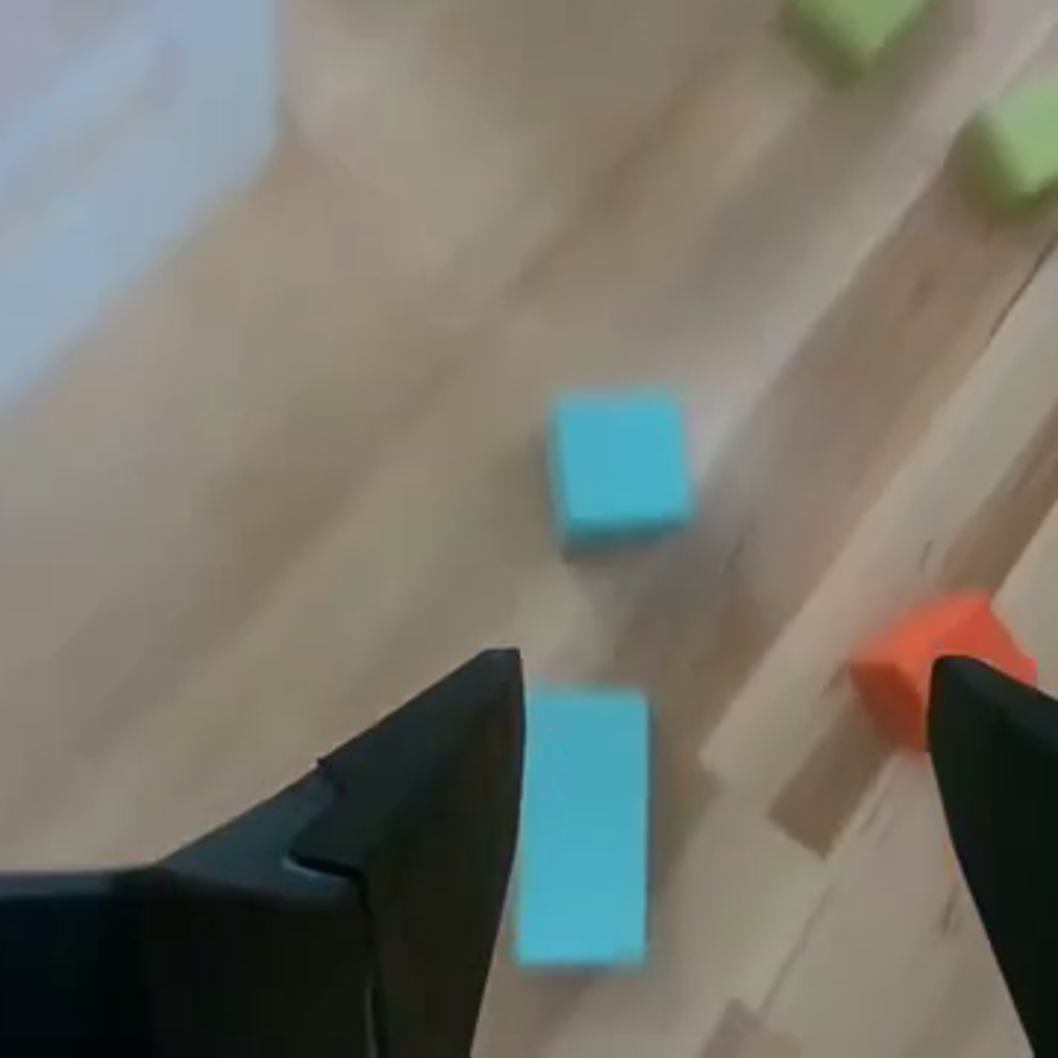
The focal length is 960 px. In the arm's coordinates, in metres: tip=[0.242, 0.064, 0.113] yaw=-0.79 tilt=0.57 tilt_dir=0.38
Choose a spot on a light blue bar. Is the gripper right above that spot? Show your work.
Light blue bar: pixel (577, 824)
Spot straight below the gripper: (595, 705)
Gap right in the image ≈ -0.004 m
Gap up in the image ≈ -0.027 m
Image right, in the arm's axes = (cos(yaw), sin(yaw)) = (cos(-0.79), sin(-0.79)) = (0.704, -0.710)
Image up, in the arm's axes = (-sin(yaw), cos(yaw)) = (0.710, 0.704)
Move = gap right × image right + gap up × image up = -0.004 × (0.704, -0.710) + (-0.027) × (0.710, 0.704) = (-0.022, -0.016) m
Goal = tip + move = (0.242, 0.064) + (-0.022, -0.016) = (0.220, 0.048) m
Length of the move = √((-0.022)² + (-0.016)²) = 0.027 m
Lined up (within 0.02 m)? 0.027 ≥ 0.02, so no
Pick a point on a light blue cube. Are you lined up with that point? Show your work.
Light blue cube: pixel (615, 465)
Spot straight below the gripper: (595, 705)
Gap right in the image ≈ 0.002 m
Gap up in the image ≈ 0.053 m
Image right, in the arm's axes = (cos(yaw), sin(yaw)) = (cos(-0.79), sin(-0.79)) = (0.704, -0.710)
Image up, in the arm's axes = (-sin(yaw), cos(yaw)) = (0.710, 0.704)
Move = gap right × image right + gap up × image up = 0.002 × (0.704, -0.710) + 0.053 × (0.710, 0.704) = (0.039, 0.036) m
Goal = tip + move = (0.242, 0.064) + (0.039, 0.036) = (0.281, 0.100) m
Length of the move = √(0.039² + 0.036²) = 0.053 m
Lined up (within 0.02 m)? 0.053 ≥ 0.02, so no
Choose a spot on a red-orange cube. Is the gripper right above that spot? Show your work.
Red-orange cube: pixel (903, 689)
Spot straight below the gripper: (595, 705)
Gap right in the image ≈ 0.072 m
Gap up in the image ≈ 0.003 m
Image right, in the arm's axes = (cos(yaw), sin(yaw)) = (cos(-0.79), sin(-0.79)) = (0.704, -0.710)
Image up, in the arm's axes = (-sin(yaw), cos(yaw)) = (0.710, 0.704)
Move = gap right × image right + gap up × image up = 0.072 × (0.704, -0.710) + 0.003 × (0.710, 0.704) = (0.053, -0.049) m
Goal = tip + move = (0.242, 0.064) + (0.053, -0.049) = (0.295, 0.015) m
Length of the move = √(0.053² + (-0.049)²) = 0.072 m
Lined up (within 0.02 m)? 0.072 ≥ 0.02, so no
